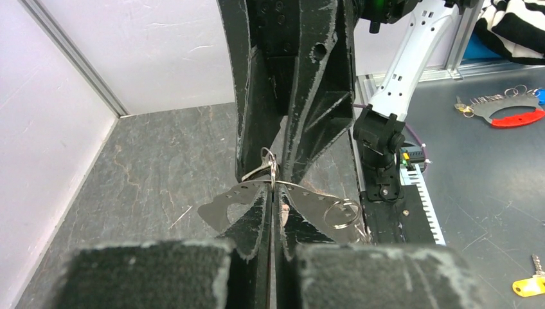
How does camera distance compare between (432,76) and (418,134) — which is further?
(432,76)

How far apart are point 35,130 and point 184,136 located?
0.338 metres

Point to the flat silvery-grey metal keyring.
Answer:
(221, 208)

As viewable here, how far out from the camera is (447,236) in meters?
0.489

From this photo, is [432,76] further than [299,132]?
Yes

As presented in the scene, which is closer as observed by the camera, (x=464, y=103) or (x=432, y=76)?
(x=464, y=103)

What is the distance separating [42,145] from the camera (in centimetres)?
66.6

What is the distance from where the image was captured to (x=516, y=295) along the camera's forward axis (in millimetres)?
419

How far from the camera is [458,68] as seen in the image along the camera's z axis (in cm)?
74.5

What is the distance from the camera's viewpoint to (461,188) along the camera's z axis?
1.764 ft

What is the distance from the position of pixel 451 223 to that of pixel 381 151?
0.182m

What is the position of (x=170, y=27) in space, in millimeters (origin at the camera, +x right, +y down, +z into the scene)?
(-271, -326, 704)

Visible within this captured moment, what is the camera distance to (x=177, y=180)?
2.239 feet

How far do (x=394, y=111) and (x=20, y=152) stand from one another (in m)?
0.793

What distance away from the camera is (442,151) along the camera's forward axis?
1.961 ft

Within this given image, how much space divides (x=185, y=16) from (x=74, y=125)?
42.8cm

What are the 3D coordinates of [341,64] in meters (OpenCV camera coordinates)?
(0.040, -0.057, 0.172)

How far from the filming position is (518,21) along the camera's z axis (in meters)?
0.639
